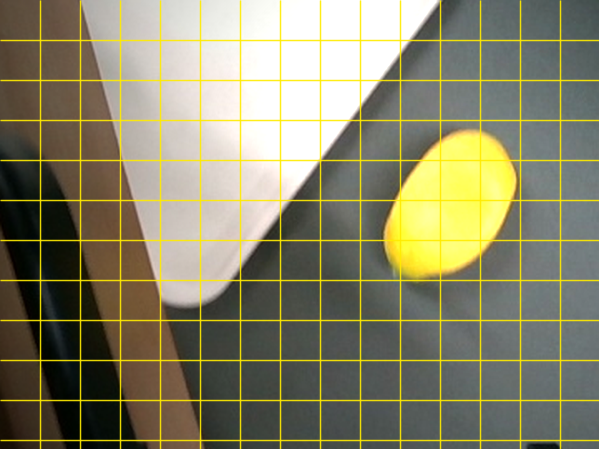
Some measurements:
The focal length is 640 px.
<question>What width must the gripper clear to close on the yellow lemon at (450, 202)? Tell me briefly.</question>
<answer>Width-wise, the yellow lemon at (450, 202) comes in at 5.5 cm.</answer>
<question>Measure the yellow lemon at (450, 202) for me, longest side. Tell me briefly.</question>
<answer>The longest measurement of the yellow lemon at (450, 202) is around 8.6 cm.</answer>
